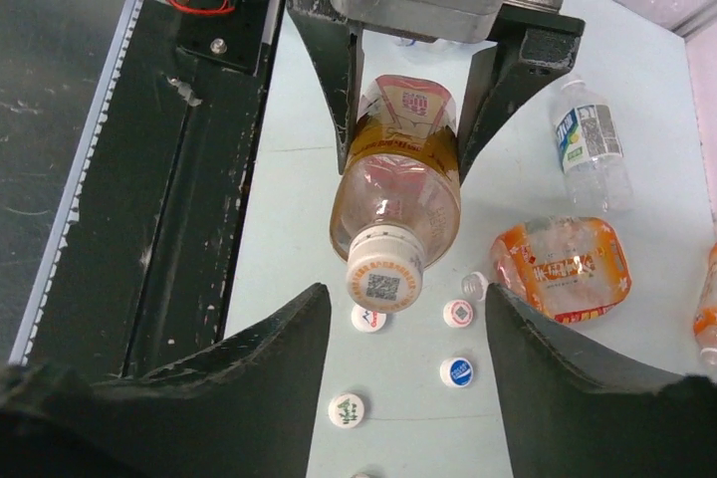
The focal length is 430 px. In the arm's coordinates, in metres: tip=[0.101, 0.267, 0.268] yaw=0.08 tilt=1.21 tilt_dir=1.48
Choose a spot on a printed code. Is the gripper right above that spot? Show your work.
Printed code: pixel (381, 289)
Spot straight below the gripper: (389, 297)
Offset right in the image ~ -0.003 m
Offset up in the image ~ 0.003 m
Image right, in the arm's axes = (cos(yaw), sin(yaw)) = (cos(0.08), sin(0.08)) = (0.997, 0.080)
Image up, in the arm's axes = (-sin(yaw), cos(yaw)) = (-0.080, 0.997)
Move = offset right * image right + offset up * image up = -0.003 * (0.997, 0.080) + 0.003 * (-0.080, 0.997) = (-0.003, 0.003) m
New position = tip + move = (0.101, 0.267) + (-0.003, 0.003) = (0.098, 0.270) m
Distance to move = sqrt((-0.003)**2 + 0.003**2) = 0.004 m
Lined up (within 0.02 m)? 0.004 < 0.02, so yes
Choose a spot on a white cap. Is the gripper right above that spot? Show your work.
White cap: pixel (384, 263)
Spot straight below the gripper: (389, 297)
Offset right in the image ~ -0.005 m
Offset up in the image ~ 0.010 m
Image right, in the arm's axes = (cos(yaw), sin(yaw)) = (cos(0.08), sin(0.08)) = (0.997, 0.080)
Image up, in the arm's axes = (-sin(yaw), cos(yaw)) = (-0.080, 0.997)
Move = offset right * image right + offset up * image up = -0.005 * (0.997, 0.080) + 0.010 * (-0.080, 0.997) = (-0.006, 0.010) m
New position = tip + move = (0.101, 0.267) + (-0.006, 0.010) = (0.095, 0.277) m
Distance to move = sqrt((-0.006)**2 + 0.010**2) = 0.012 m
Lined up (within 0.02 m)? 0.012 < 0.02, so yes
